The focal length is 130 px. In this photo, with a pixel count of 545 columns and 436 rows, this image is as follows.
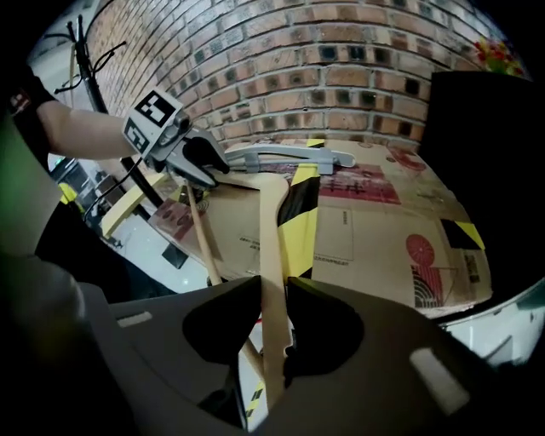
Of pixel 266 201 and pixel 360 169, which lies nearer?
pixel 266 201

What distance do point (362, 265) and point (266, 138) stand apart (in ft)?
1.477

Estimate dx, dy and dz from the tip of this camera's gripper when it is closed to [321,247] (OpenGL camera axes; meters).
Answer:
(0.059, 0.021, -0.025)

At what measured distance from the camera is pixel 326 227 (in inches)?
5.78

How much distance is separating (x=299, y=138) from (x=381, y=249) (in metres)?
0.387

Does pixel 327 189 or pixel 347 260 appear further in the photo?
pixel 327 189

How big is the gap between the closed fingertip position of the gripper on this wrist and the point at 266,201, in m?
0.098

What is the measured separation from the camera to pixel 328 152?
0.227 m

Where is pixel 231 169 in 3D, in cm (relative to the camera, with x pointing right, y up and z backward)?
(-9.8, 11.1, -27.9)

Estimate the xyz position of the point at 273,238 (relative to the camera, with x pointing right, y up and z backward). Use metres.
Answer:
(0.000, -0.023, -0.134)

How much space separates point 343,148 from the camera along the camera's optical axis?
0.929ft

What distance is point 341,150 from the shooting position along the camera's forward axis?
10.95 inches

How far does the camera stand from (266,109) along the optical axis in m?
0.329

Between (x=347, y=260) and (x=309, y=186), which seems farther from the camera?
(x=309, y=186)

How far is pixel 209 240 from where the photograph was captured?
0.527ft

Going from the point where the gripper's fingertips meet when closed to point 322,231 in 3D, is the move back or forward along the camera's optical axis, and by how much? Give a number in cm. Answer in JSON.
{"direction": "forward", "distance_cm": 3.8}

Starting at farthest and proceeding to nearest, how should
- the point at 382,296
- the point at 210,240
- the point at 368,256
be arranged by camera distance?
the point at 210,240, the point at 368,256, the point at 382,296

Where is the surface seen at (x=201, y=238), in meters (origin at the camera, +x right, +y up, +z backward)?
(-0.092, -0.027, -0.150)

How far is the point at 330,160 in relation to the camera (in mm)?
217

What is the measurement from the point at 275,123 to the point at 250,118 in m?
0.089

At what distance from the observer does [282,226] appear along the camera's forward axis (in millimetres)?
155

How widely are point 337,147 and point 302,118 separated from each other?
14.0 cm

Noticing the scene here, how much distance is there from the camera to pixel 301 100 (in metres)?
0.282

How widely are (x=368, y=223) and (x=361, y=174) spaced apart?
0.120 metres

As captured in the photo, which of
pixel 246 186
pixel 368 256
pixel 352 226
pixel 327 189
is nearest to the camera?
pixel 368 256

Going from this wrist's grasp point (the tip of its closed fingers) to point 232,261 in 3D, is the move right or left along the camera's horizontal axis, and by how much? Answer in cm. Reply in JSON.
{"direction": "left", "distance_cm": 3.9}
